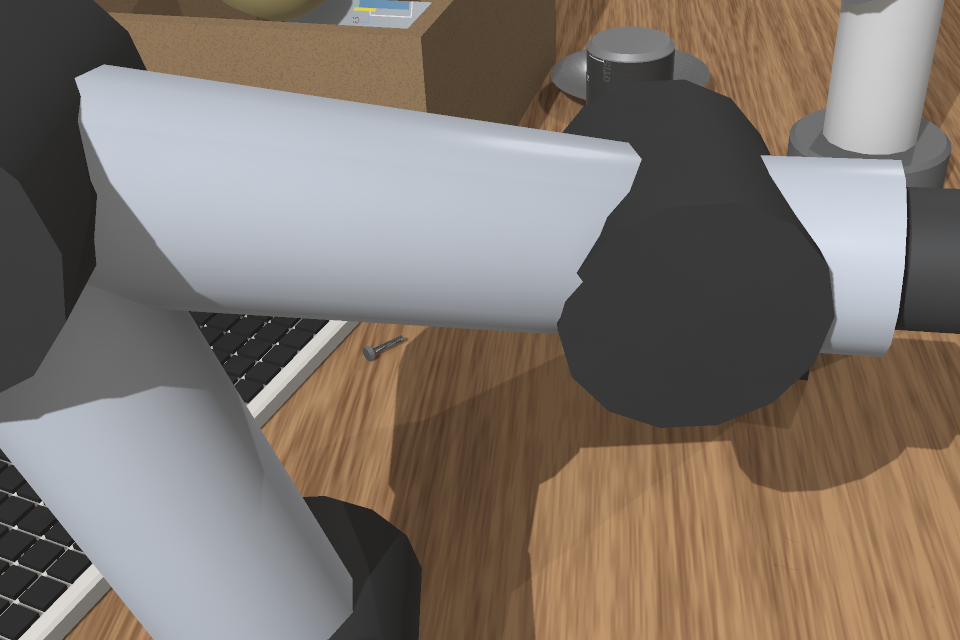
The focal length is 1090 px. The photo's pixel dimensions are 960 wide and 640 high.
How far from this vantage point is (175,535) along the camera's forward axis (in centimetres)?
31.5

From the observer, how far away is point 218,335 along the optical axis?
70.6 cm

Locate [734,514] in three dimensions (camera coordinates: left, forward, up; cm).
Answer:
(-13.5, 57.7, -10.3)

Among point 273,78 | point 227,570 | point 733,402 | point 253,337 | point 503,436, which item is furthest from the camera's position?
point 273,78

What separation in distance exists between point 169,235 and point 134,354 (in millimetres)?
37

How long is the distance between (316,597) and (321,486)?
0.257m

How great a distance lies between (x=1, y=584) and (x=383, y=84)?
1.274ft

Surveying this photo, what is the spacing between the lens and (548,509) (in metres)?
0.586

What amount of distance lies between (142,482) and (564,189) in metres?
0.146

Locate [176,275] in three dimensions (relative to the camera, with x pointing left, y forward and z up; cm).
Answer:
(7.9, 28.3, 1.2)

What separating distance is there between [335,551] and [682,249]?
15.8 cm

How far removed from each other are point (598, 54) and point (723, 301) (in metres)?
0.511

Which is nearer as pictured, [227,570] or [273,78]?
[227,570]

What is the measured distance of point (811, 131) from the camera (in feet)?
2.863

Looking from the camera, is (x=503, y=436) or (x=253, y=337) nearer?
(x=503, y=436)

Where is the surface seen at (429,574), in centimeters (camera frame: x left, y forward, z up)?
(2.6, 55.2, -12.9)

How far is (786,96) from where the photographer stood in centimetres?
101.6

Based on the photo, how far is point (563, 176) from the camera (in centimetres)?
32.2

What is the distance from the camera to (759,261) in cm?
32.2

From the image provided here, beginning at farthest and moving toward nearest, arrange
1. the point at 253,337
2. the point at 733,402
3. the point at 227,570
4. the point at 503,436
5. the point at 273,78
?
the point at 273,78 → the point at 253,337 → the point at 503,436 → the point at 733,402 → the point at 227,570

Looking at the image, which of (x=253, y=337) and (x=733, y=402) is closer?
(x=733, y=402)

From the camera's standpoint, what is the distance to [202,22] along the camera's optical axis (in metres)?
0.749

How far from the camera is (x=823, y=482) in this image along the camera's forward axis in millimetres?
594
